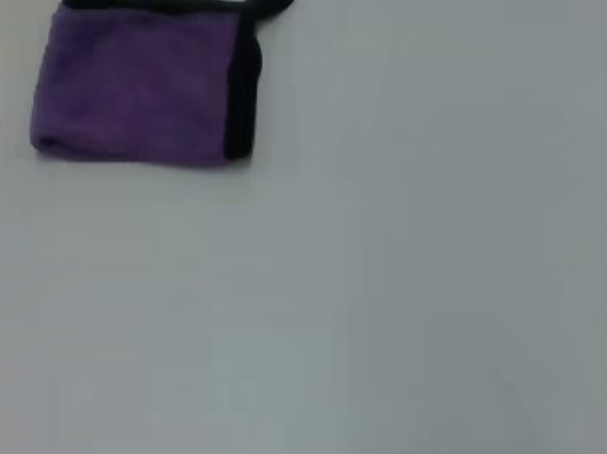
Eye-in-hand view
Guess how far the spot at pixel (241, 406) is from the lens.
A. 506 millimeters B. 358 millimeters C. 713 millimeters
A
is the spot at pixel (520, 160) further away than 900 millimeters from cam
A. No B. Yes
A
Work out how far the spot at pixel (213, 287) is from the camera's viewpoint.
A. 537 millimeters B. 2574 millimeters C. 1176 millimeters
A
